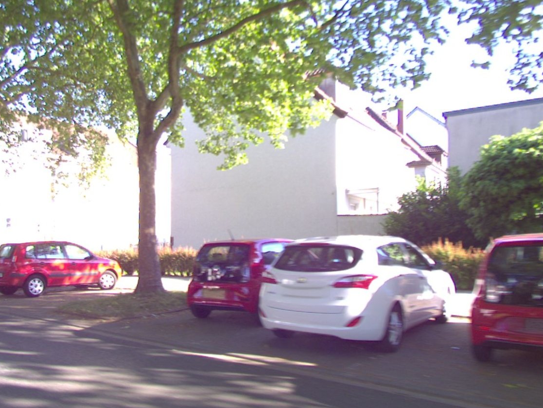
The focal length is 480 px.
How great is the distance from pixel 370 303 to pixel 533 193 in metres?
10.5

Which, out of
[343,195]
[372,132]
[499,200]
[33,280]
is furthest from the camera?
[372,132]

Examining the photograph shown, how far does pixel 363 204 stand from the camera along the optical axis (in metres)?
25.3

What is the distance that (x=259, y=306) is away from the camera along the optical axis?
6.63 meters

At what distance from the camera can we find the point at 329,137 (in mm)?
22762

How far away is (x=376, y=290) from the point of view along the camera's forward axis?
236 inches

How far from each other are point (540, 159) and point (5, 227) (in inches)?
1273

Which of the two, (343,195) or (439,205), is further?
(343,195)

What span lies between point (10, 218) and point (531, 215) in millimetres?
39309

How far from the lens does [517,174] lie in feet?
46.2

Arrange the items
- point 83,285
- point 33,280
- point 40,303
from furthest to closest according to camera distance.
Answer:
point 83,285 → point 33,280 → point 40,303

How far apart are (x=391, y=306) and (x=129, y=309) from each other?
202 inches

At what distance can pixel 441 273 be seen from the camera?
8.40m

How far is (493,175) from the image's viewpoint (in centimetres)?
1442

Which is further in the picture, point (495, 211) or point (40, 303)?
point (495, 211)

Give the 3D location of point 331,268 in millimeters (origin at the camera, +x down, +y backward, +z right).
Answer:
(863, -6799, 816)

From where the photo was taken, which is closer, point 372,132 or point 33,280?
point 33,280

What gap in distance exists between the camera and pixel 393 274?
6419 millimetres

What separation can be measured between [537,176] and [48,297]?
1386 cm

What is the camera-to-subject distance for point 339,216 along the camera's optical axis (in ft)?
73.2

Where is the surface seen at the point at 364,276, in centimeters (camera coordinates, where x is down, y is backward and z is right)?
(87, -608, 112)

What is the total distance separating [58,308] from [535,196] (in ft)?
41.1

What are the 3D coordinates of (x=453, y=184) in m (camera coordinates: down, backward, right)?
(-0.60, -17.67, 6.17)
